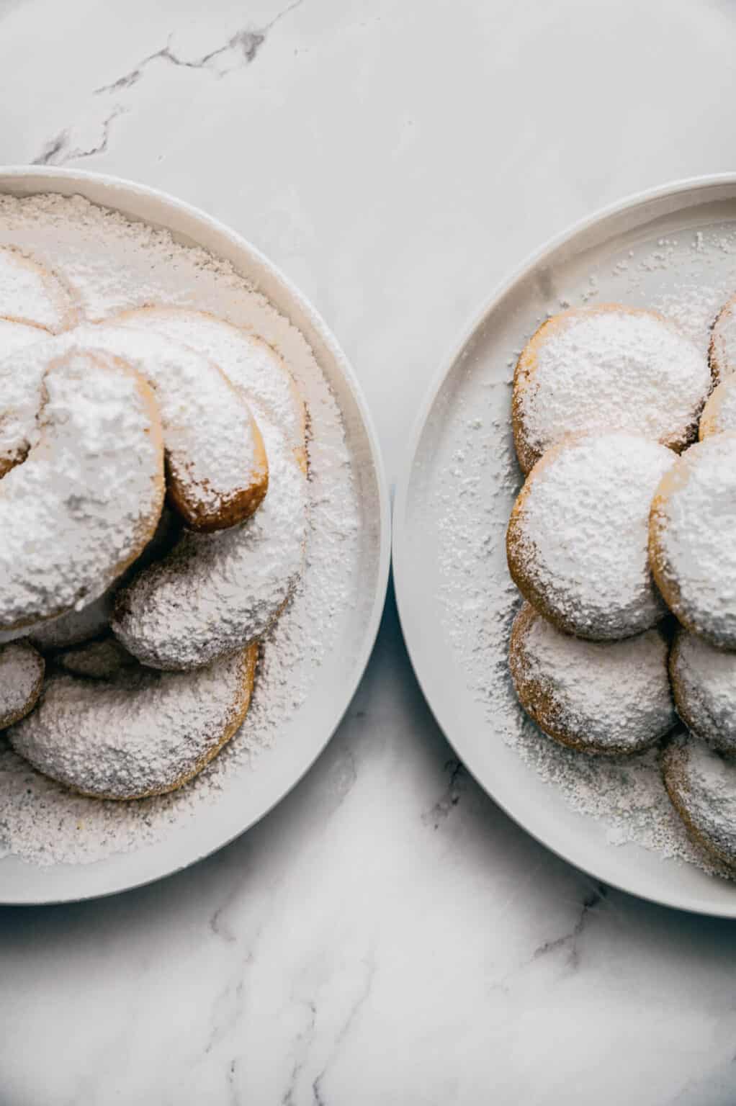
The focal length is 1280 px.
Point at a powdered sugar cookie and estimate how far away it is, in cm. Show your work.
Location: (220, 579)
Edge pixels: (143, 662), (304, 477)
Apparent size = √((304 − 143)² + (662 − 477)²) = 245 px
True size ≈ 6.6 cm
Depth = focal length × true size ÷ apparent size = 1280 × 6.6 ÷ 245 = 34.5 cm
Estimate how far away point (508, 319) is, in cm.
39.2
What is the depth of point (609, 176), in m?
0.420
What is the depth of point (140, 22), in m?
0.420
